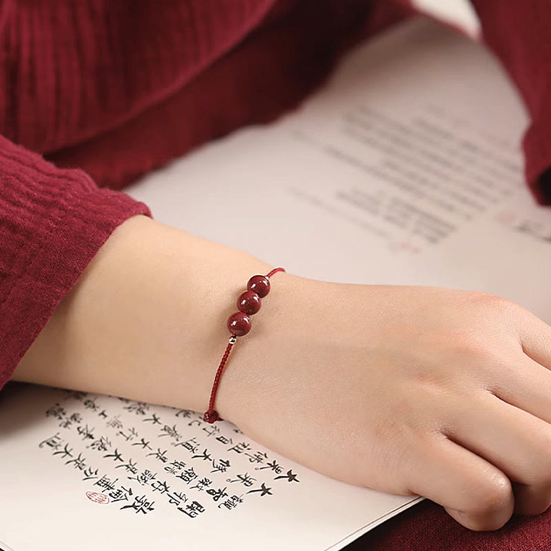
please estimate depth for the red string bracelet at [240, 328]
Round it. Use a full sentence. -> The estimated depth of the red string bracelet at [240, 328] from the camera is 0.38 meters.
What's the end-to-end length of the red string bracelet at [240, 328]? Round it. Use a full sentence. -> The actual length of the red string bracelet at [240, 328] is close to 0.05 meters.
